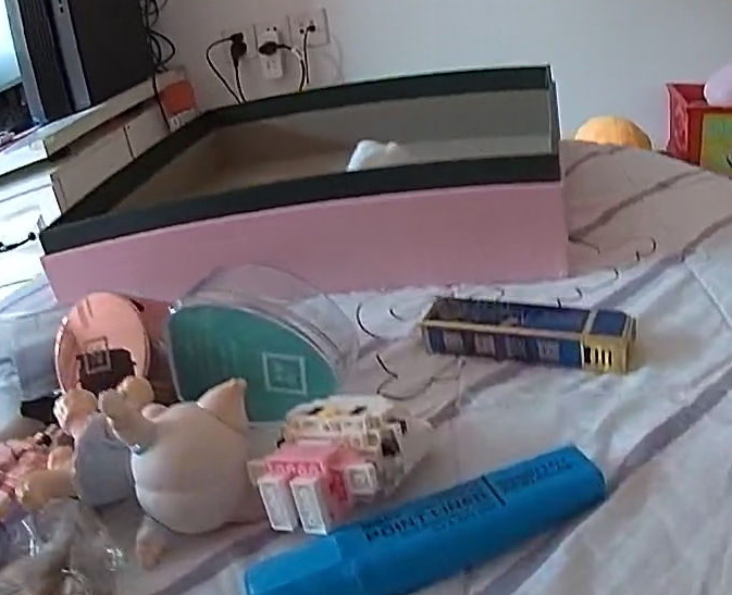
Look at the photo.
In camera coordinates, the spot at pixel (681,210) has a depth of 33.3 cm.
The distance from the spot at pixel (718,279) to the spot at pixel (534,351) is 9.9 cm.
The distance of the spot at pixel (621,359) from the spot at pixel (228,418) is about 13.3 cm.
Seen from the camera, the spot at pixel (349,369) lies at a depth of 25.9 cm.
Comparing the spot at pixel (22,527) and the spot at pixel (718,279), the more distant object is the spot at pixel (718,279).
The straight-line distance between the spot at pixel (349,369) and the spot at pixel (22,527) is 13.6 cm.
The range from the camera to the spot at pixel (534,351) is 23.7 cm.
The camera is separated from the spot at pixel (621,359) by 22.1 cm.
